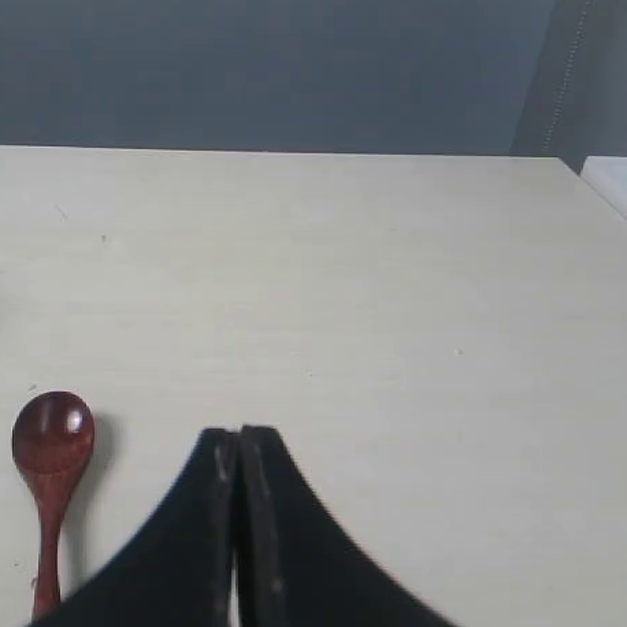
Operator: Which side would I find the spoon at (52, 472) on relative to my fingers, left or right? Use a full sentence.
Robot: Compared with the jaws, the spoon at (52, 472) is off to the left.
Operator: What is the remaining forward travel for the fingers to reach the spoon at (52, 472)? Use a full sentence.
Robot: The gripper's remaining advance to be level with the spoon at (52, 472) is 6.6 inches.
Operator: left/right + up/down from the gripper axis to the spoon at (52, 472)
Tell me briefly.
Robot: It's 3.4 inches to the left and 4.6 inches down.
